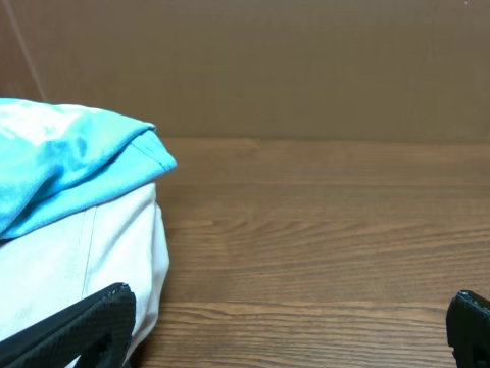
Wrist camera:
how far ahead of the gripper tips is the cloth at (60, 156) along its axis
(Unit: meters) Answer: 0.177 m.
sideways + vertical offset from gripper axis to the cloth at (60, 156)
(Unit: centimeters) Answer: Left: 18.9 cm, down: 2.5 cm.
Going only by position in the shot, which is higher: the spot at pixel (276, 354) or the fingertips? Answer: The fingertips.
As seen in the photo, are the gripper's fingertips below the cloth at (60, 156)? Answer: Yes.
